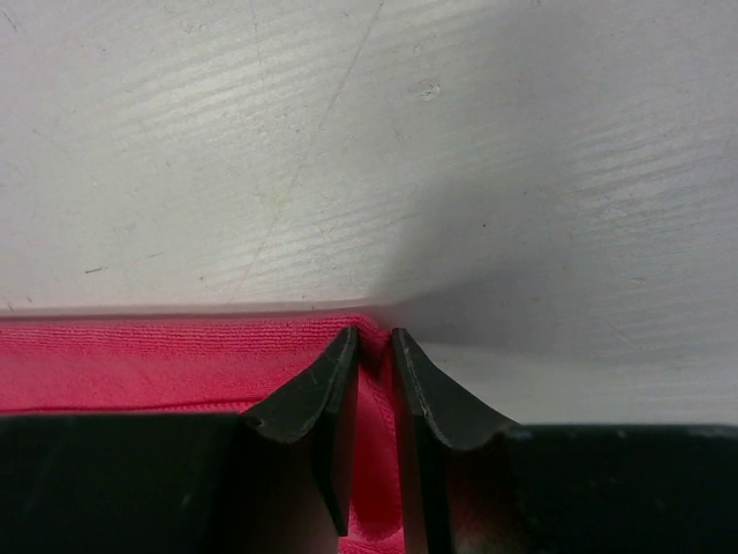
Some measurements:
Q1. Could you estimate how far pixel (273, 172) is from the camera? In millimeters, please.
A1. 139 mm.

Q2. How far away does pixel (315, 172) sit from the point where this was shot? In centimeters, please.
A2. 13.5 cm from the camera.

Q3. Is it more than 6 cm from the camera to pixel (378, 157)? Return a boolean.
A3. true

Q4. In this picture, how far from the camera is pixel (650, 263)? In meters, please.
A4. That's 0.121 m.

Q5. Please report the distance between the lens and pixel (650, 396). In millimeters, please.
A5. I'd say 139 mm.

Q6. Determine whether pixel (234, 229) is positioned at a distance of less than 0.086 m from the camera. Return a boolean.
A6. false

